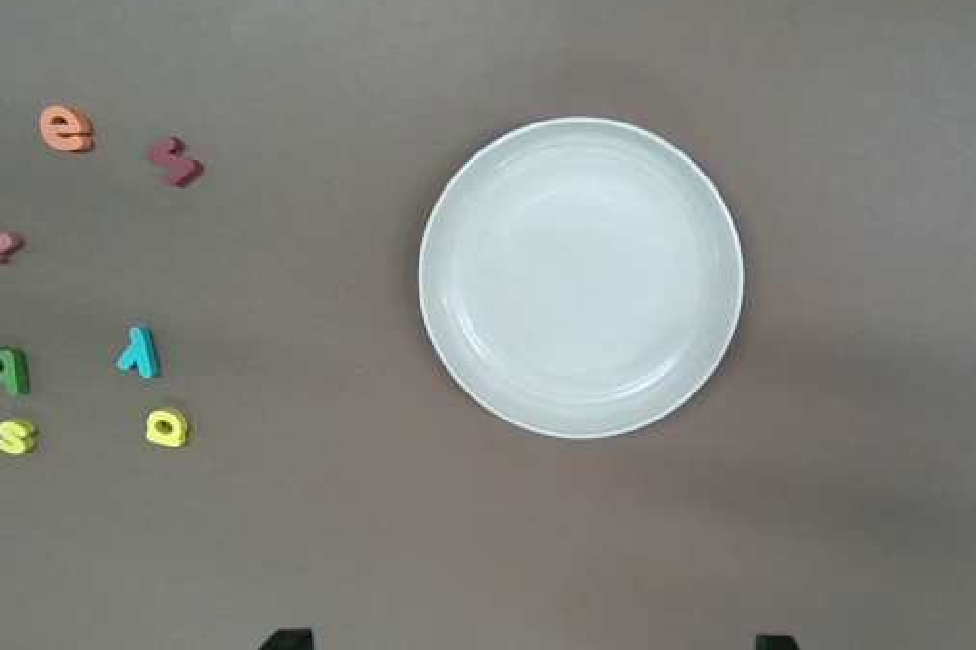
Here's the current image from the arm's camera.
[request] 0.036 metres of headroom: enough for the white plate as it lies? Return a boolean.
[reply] true
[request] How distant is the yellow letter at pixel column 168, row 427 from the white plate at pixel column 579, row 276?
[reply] about 0.308 metres
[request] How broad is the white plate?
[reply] about 0.198 metres
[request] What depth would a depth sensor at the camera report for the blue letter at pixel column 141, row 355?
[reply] about 0.495 metres
